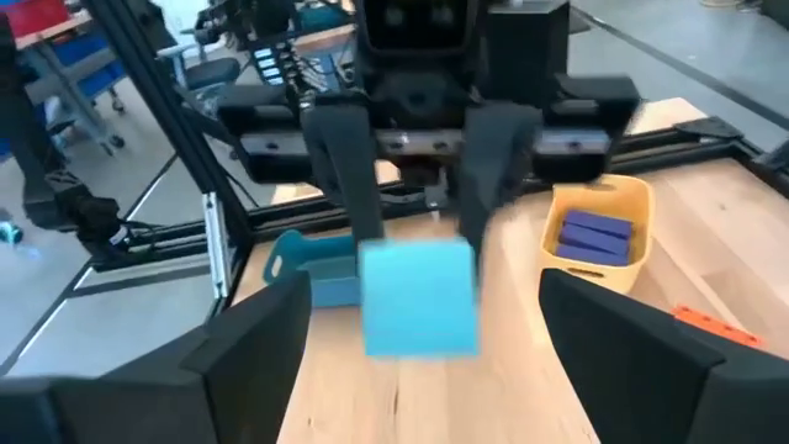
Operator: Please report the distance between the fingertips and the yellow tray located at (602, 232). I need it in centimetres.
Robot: I'd put it at 42.7 centimetres.
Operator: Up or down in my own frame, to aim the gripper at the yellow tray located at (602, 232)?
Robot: Shift down.
